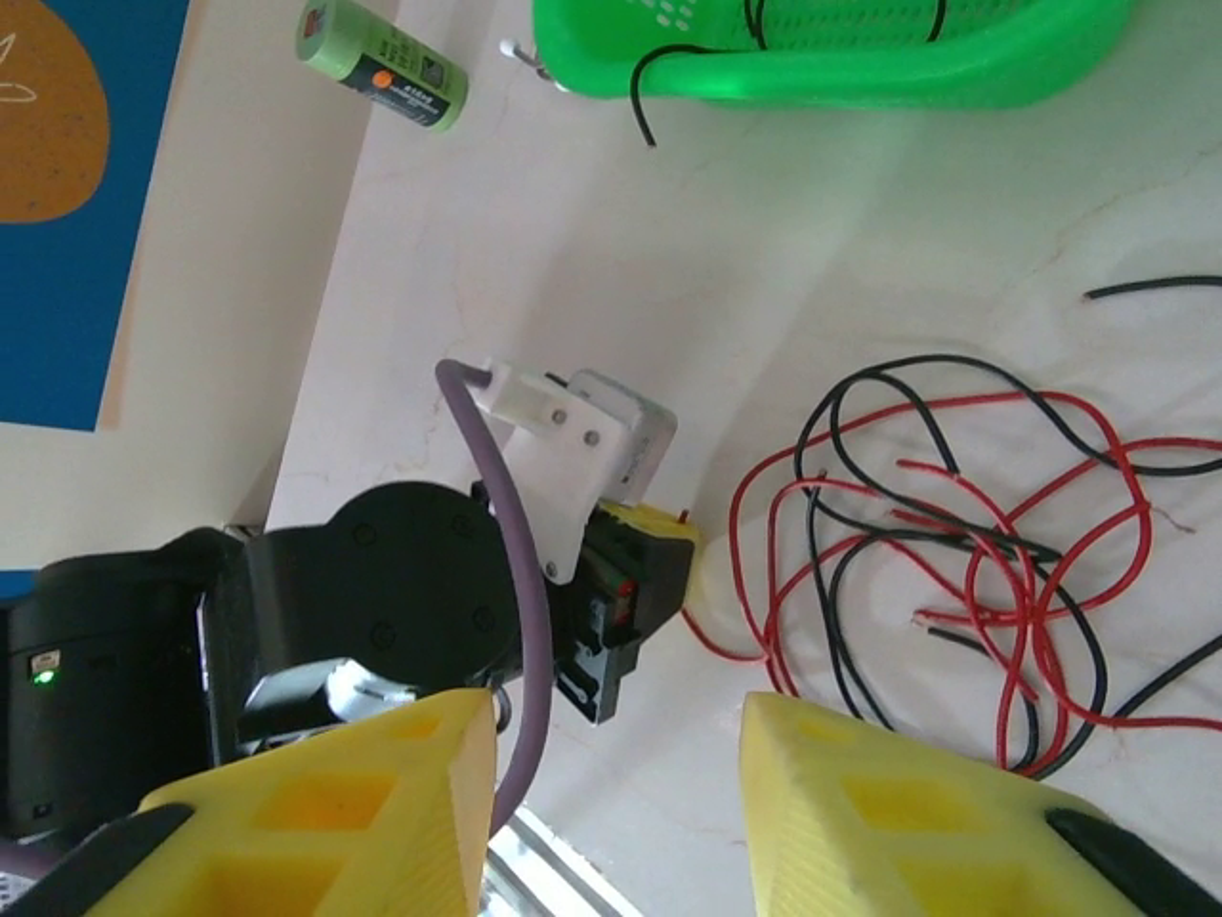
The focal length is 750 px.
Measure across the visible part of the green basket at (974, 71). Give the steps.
Real span ≈ 22.8 cm
Edges: (541, 53), (1104, 53)
Span in pixels = 1104 - 541 = 563 px
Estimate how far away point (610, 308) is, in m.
0.432
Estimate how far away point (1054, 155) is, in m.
0.289
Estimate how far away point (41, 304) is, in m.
0.568
